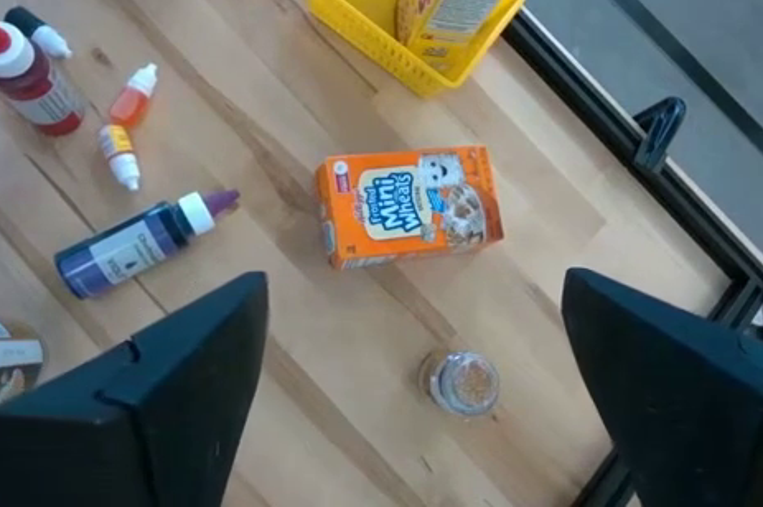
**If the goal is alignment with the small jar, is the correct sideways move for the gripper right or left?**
right

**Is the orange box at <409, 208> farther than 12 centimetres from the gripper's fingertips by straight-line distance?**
yes

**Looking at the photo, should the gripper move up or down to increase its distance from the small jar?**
up

